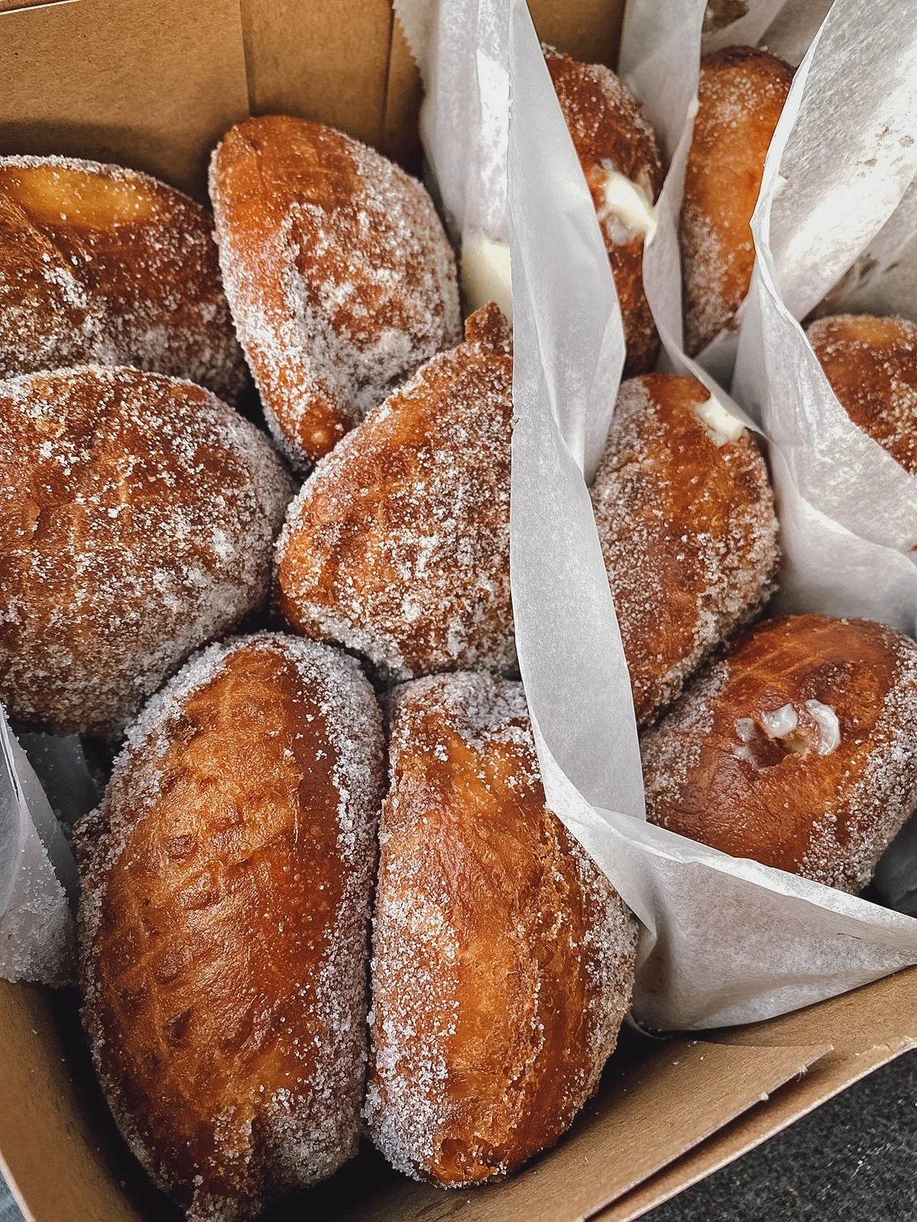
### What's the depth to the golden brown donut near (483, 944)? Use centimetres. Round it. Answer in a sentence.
From where the picture was taken, the golden brown donut near (483, 944) is about 28 cm away.

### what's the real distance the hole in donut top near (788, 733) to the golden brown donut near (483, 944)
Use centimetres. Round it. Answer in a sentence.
A string stretched from the hole in donut top near (788, 733) to the golden brown donut near (483, 944) would measure 8 cm.

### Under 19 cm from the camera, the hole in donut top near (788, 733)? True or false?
false

